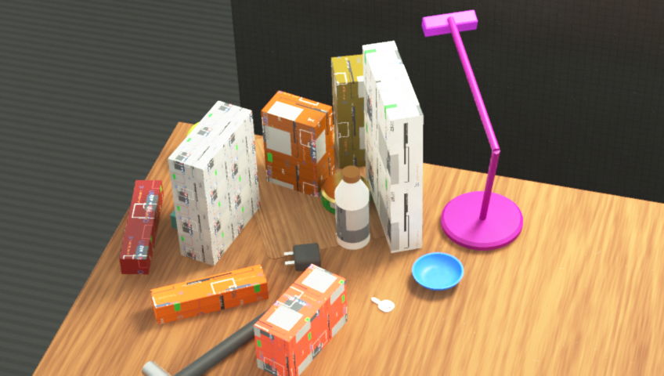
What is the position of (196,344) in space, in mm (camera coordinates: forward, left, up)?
(2476, 215, -248)

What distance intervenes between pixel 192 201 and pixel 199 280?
12.7 centimetres

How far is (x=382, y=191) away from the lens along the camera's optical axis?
8.536 ft

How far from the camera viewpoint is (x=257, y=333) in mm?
2378

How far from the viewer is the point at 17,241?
361.1cm

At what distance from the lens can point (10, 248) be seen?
3.595 m

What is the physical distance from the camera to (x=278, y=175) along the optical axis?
8.968ft

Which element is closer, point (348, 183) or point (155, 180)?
point (348, 183)

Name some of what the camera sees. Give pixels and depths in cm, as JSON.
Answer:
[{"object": "charger", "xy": [304, 256], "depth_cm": 257.8}]

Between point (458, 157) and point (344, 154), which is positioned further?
point (458, 157)

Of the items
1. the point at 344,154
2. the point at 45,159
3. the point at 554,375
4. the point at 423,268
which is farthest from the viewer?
the point at 45,159

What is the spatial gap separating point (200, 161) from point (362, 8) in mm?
678

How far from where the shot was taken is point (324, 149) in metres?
2.681

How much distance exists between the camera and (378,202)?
2.661 m

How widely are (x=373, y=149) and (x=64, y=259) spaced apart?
117.6cm

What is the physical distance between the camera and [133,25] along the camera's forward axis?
4233mm

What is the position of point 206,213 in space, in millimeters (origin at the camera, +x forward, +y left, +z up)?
(2525, 203, -41)

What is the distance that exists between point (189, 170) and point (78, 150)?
143.0cm
